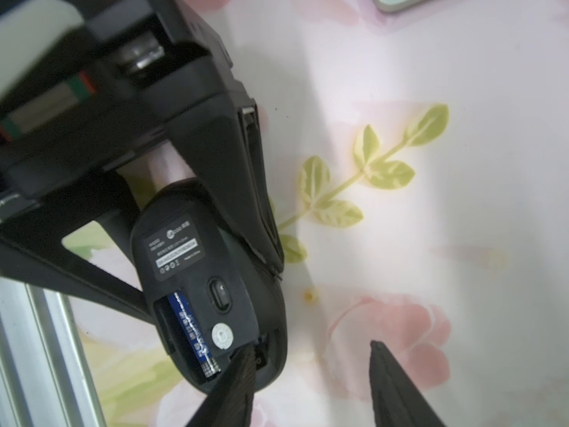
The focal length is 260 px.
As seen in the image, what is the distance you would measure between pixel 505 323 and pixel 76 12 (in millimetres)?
199

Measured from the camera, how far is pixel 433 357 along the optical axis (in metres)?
0.128

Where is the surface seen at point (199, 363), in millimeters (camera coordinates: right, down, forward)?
(-36, 61, 116)

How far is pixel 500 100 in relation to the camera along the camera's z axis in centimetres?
11.7

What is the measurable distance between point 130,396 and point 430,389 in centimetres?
17.0

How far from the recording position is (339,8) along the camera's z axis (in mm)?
128

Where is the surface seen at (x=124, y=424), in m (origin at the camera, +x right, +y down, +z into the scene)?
(-0.092, 0.115, 0.162)

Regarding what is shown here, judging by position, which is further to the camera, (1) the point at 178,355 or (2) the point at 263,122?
(2) the point at 263,122

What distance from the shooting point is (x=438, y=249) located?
125mm

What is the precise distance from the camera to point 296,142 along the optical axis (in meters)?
0.135

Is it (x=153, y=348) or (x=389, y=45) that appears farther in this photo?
(x=153, y=348)

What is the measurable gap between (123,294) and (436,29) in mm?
189

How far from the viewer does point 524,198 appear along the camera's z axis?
11.7 cm

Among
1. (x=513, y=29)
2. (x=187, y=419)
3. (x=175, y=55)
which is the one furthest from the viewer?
(x=187, y=419)

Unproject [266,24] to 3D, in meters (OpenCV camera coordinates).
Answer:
(-0.009, -0.092, 0.135)

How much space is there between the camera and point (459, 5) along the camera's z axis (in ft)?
0.387

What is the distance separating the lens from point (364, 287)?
132 millimetres

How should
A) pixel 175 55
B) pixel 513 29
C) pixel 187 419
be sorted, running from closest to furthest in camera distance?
pixel 175 55 < pixel 513 29 < pixel 187 419

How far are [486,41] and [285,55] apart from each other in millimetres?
101

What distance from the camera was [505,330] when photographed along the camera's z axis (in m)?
0.121

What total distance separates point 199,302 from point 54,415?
13.7 centimetres

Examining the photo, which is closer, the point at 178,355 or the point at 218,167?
the point at 218,167

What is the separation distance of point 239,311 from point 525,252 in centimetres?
14.2
